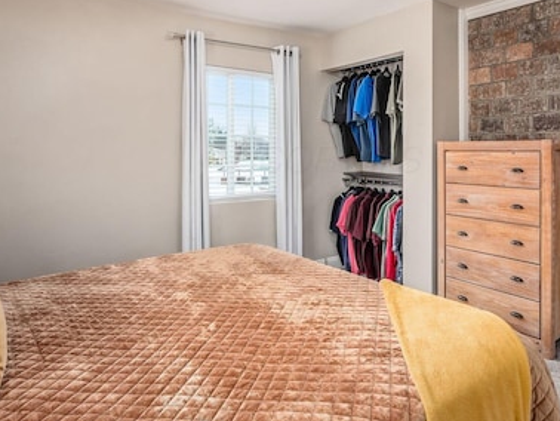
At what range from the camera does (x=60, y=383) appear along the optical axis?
1.29 m

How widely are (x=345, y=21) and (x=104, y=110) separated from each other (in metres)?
2.16

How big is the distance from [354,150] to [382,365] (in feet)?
10.4

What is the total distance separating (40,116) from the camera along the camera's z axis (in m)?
3.16

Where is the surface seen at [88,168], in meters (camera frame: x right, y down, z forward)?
(-1.37, -0.33, 3.36)

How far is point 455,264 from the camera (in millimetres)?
3062

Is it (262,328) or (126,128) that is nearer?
(262,328)

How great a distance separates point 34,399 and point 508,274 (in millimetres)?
2548

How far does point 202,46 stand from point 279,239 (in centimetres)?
182

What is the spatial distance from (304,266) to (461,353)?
3.65 feet

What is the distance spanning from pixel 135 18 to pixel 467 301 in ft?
10.5

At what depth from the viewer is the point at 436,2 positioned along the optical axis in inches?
123

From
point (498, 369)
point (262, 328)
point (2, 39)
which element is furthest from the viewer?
point (2, 39)

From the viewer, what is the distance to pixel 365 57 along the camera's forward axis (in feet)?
12.4

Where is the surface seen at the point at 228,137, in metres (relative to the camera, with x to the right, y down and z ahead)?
(-0.43, -0.67, 3.94)

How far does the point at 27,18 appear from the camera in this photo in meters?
3.05

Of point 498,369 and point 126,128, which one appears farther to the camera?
point 126,128

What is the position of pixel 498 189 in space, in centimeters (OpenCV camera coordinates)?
(142, -14, 271)

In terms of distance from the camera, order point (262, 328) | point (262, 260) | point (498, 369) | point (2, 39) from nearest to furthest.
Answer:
point (498, 369) < point (262, 328) < point (262, 260) < point (2, 39)

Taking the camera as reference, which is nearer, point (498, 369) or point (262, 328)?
point (498, 369)

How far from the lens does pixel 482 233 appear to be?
2849mm

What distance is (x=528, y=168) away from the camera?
252cm

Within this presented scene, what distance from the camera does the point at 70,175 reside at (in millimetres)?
3306
